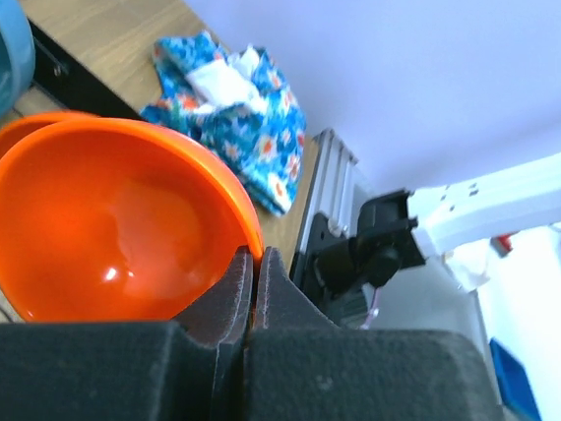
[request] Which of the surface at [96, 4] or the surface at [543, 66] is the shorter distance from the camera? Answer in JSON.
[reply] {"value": "surface at [96, 4]"}
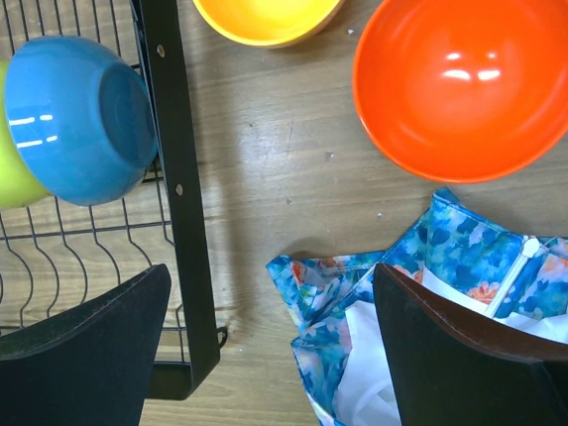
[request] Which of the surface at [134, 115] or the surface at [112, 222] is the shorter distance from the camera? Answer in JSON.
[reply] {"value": "surface at [134, 115]"}
